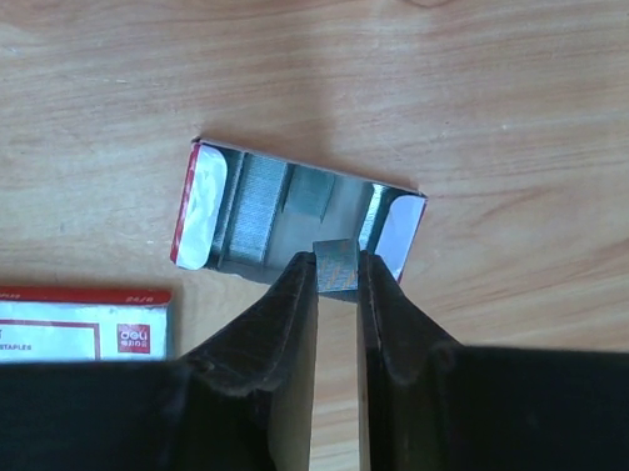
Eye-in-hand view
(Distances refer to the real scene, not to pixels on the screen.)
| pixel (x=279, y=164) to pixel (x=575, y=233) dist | 3.9 inches |
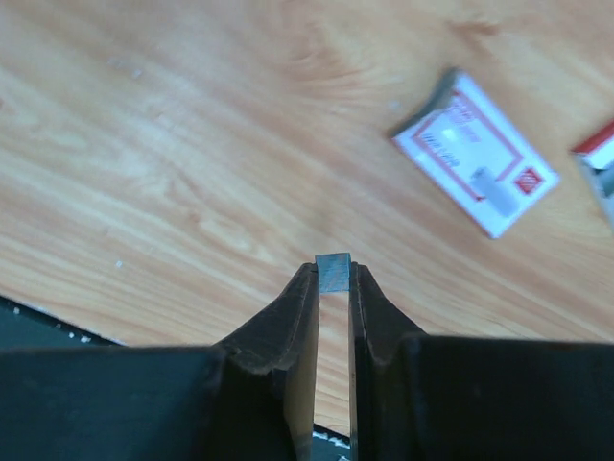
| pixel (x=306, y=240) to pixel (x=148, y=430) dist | 6.4 inches |
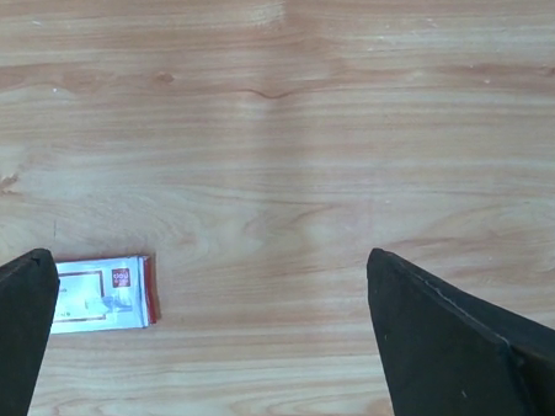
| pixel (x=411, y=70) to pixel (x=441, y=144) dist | 1.7 inches |
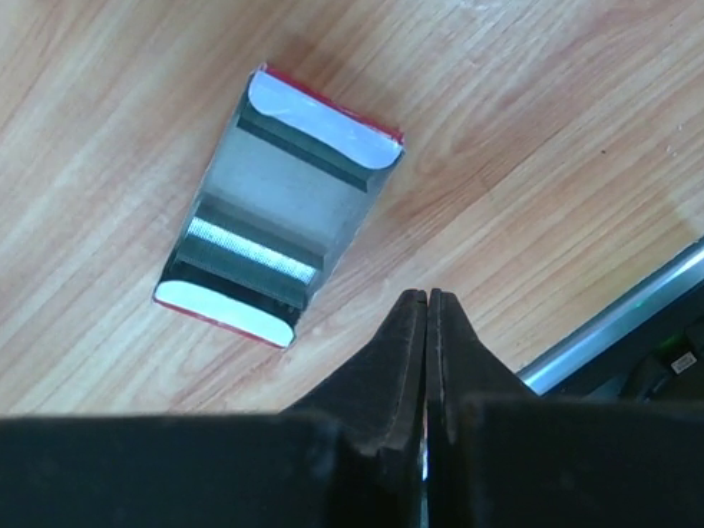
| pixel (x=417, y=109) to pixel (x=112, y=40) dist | 2.8 inches |
